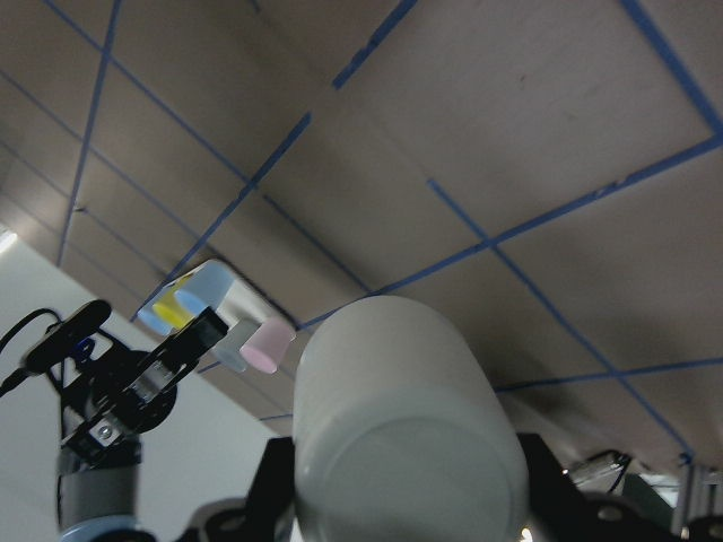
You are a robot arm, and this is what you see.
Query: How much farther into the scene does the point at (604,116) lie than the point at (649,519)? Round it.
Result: Close to 32 cm.
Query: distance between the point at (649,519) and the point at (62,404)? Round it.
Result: Estimated: 48 cm.
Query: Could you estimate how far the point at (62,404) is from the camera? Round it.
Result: It's roughly 45 cm from the lens.
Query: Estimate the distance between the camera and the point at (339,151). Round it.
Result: Close to 59 cm.
